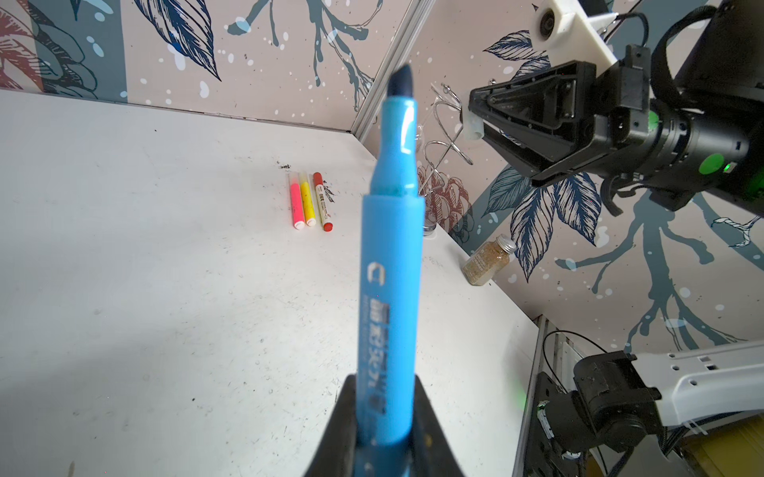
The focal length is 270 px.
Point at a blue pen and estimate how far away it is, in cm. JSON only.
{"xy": [394, 204], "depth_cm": 5.5}
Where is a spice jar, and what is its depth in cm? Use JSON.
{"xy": [489, 259], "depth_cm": 56.3}
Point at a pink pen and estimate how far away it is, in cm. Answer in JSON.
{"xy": [298, 216], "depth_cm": 42.6}
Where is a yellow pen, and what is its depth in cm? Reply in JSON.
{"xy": [303, 176], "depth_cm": 51.4}
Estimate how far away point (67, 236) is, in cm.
25.2
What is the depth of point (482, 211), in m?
0.713
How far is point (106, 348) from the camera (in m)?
0.215
